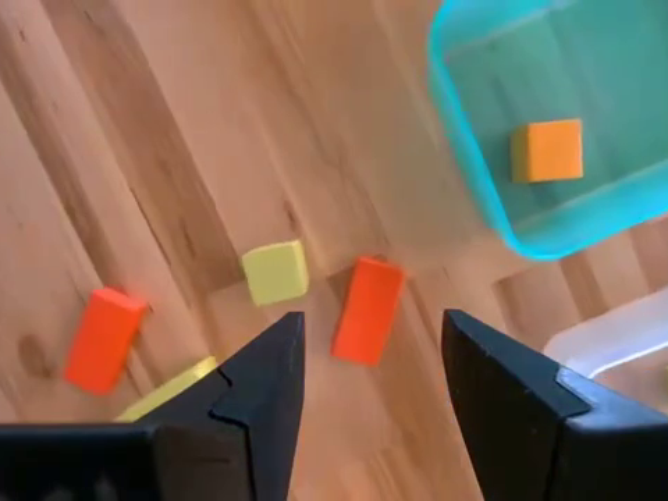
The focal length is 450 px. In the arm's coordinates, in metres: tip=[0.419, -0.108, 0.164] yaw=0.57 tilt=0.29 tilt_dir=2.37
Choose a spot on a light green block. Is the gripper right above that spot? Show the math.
Light green block: at (273, 263)
Spot straight below the gripper: (372, 264)
Error right in the picture: about -0.055 m
Error up in the picture: about 0.002 m
Picture right, in the arm's axes = (cos(yaw), sin(yaw)) = (cos(0.57), sin(0.57)) = (0.842, 0.540)
Picture up, in the arm's axes = (-sin(yaw), cos(yaw)) = (-0.540, 0.842)
Move = error right * picture right + error up * picture up = -0.055 * (0.842, 0.540) + 0.002 * (-0.540, 0.842) = (-0.047, -0.028) m
Goal = tip + move = (0.419, -0.108) + (-0.047, -0.028) = (0.372, -0.136) m
Distance to move = sqrt((-0.047)^2 + (-0.028)^2) = 0.055 m
Lined up (within 0.02 m)? 0.055 >= 0.02, so no
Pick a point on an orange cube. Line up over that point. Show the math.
Orange cube: at (547, 145)
Spot straight below the gripper: (372, 264)
Error right in the picture: about 0.091 m
Error up in the picture: about 0.066 m
Picture right, in the arm's axes = (cos(yaw), sin(yaw)) = (cos(0.57), sin(0.57)) = (0.842, 0.540)
Picture up, in the arm's axes = (-sin(yaw), cos(yaw)) = (-0.540, 0.842)
Move = error right * picture right + error up * picture up = 0.091 * (0.842, 0.540) + 0.066 * (-0.540, 0.842) = (0.041, 0.105) m
Goal = tip + move = (0.419, -0.108) + (0.041, 0.105) = (0.460, -0.003) m
Distance to move = sqrt(0.041^2 + 0.105^2) = 0.113 m
Lined up to begin with (within 0.02 m)? 0.113 >= 0.02, so no
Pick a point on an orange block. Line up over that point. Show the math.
Orange block: at (114, 312)
Spot straight below the gripper: (372, 264)
Error right in the picture: about -0.155 m
Error up in the picture: about -0.031 m
Picture right, in the arm's axes = (cos(yaw), sin(yaw)) = (cos(0.57), sin(0.57)) = (0.842, 0.540)
Picture up, in the arm's axes = (-sin(yaw), cos(yaw)) = (-0.540, 0.842)
Move = error right * picture right + error up * picture up = -0.155 * (0.842, 0.540) + (-0.031) * (-0.540, 0.842) = (-0.114, -0.110) m
Goal = tip + move = (0.419, -0.108) + (-0.114, -0.110) = (0.305, -0.218) m
Distance to move = sqrt((-0.114)^2 + (-0.110)^2) = 0.158 m
Lined up to begin with (within 0.02 m)? 0.158 >= 0.02, so no
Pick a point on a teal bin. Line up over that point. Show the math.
Teal bin: at (643, 67)
Spot straight below the gripper: (372, 264)
Error right in the picture: about 0.156 m
Error up in the picture: about 0.115 m
Picture right, in the arm's axes = (cos(yaw), sin(yaw)) = (cos(0.57), sin(0.57)) = (0.842, 0.540)
Picture up, in the arm's axes = (-sin(yaw), cos(yaw)) = (-0.540, 0.842)
Move = error right * picture right + error up * picture up = 0.156 * (0.842, 0.540) + 0.115 * (-0.540, 0.842) = (0.069, 0.181) m
Goal = tip + move = (0.419, -0.108) + (0.069, 0.181) = (0.488, 0.073) m
Distance to move = sqrt(0.069^2 + 0.181^2) = 0.194 m
Lined up to begin with (within 0.02 m)? 0.194 >= 0.02, so no
